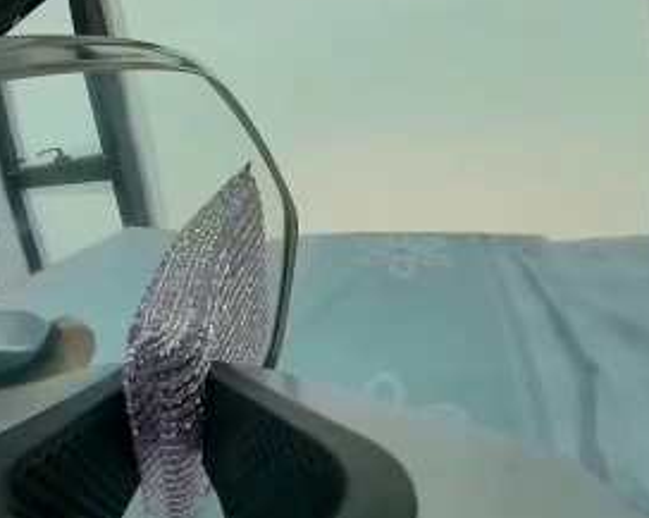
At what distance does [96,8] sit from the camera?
34.53 inches

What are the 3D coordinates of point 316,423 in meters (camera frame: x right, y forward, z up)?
(0.000, 0.077, -0.034)

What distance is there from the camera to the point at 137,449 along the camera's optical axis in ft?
0.290

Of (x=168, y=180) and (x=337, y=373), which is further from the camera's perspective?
(x=168, y=180)

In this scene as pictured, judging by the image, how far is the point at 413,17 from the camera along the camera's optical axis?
31.20 inches

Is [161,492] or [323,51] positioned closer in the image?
[161,492]

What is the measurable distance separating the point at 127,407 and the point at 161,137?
1235mm

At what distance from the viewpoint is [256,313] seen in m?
0.128

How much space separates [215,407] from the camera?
0.093 metres

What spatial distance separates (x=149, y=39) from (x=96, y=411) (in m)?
1.269

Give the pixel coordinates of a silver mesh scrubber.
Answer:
(192, 330)

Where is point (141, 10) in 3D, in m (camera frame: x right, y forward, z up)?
(-0.548, 0.906, 0.829)

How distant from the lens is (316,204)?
1076 mm

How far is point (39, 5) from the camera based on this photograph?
914 mm

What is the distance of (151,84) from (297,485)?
1.277 metres

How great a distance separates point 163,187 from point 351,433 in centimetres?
130.2

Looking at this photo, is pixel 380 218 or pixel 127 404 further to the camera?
pixel 380 218

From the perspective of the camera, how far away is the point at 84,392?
0.071 meters
